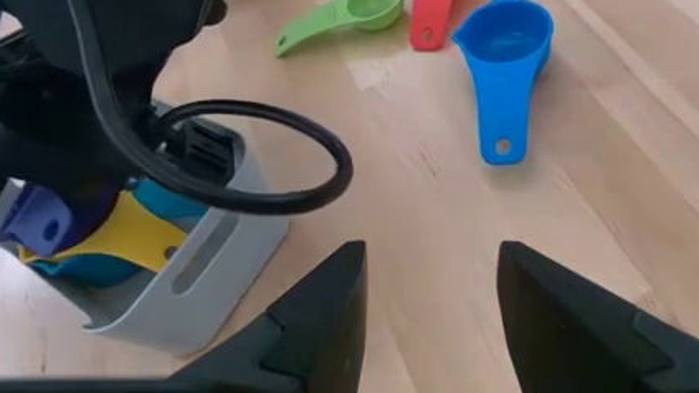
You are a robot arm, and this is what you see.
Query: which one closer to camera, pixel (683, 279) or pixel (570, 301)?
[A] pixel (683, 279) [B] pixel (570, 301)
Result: [B]
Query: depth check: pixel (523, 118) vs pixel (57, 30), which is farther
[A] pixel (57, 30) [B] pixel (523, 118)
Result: [B]
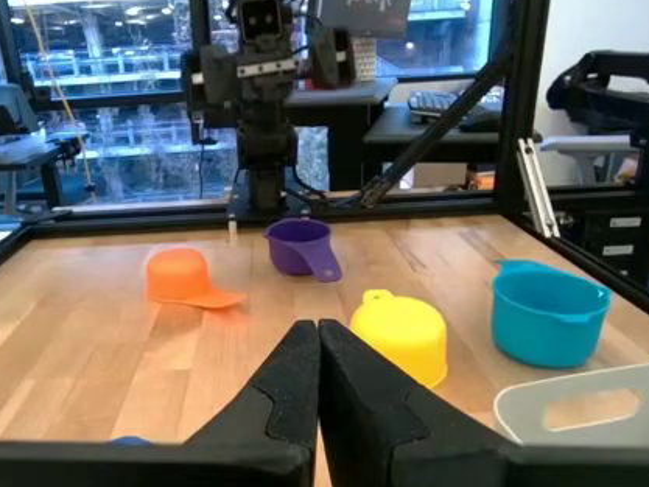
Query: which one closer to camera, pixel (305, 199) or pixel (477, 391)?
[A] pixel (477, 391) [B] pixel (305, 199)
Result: [A]
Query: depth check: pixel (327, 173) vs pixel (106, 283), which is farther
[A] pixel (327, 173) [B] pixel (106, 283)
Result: [A]
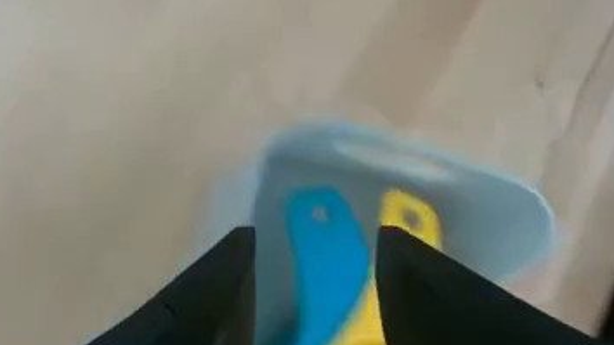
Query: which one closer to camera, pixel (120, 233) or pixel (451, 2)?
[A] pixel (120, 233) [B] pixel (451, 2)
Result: [A]
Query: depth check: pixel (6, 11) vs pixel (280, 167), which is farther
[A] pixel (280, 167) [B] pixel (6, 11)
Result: [A]
